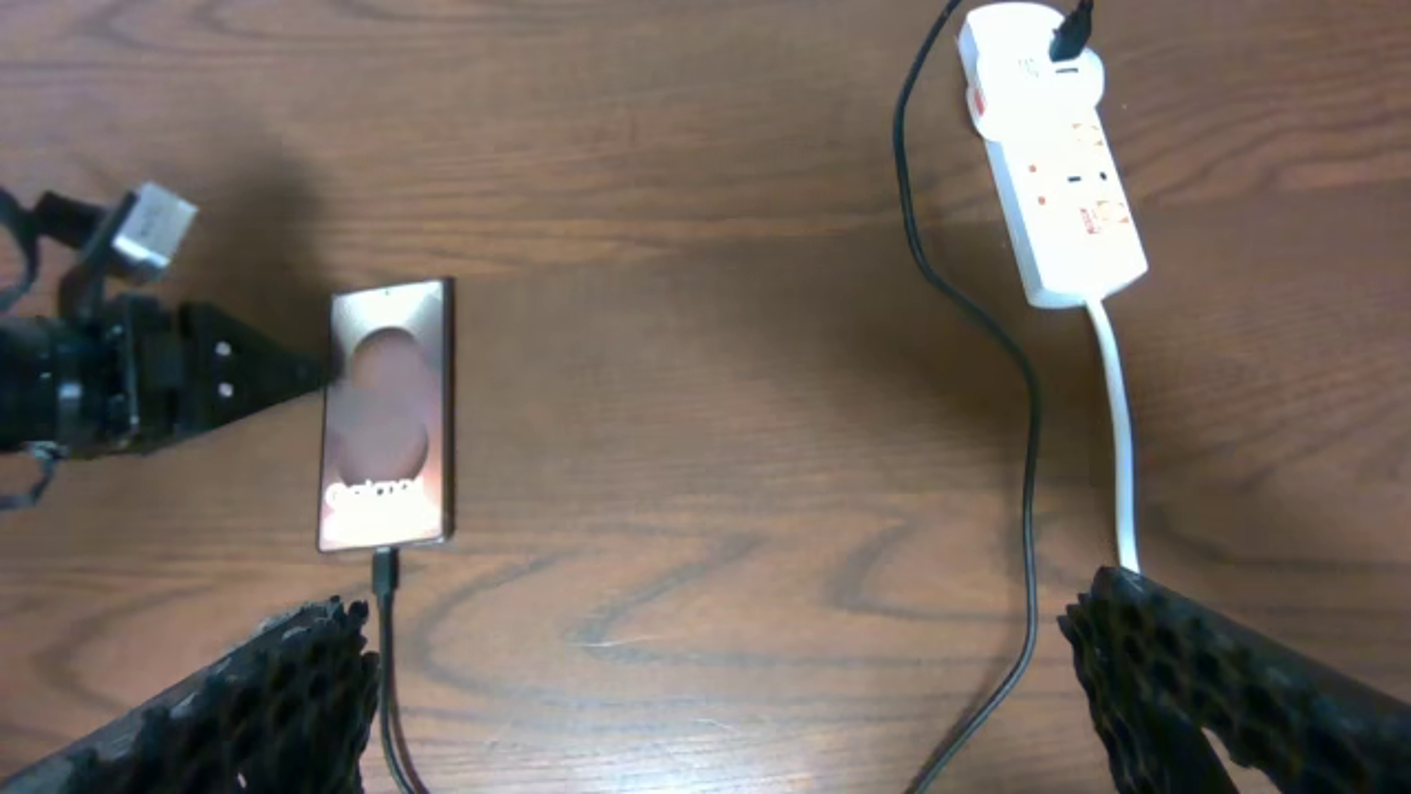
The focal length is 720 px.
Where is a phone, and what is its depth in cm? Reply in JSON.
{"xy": [384, 484], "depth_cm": 40.8}
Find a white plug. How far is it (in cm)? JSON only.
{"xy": [1030, 95], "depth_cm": 40.5}
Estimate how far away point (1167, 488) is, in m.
0.384
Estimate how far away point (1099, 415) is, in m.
0.399
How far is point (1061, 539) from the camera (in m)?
0.380
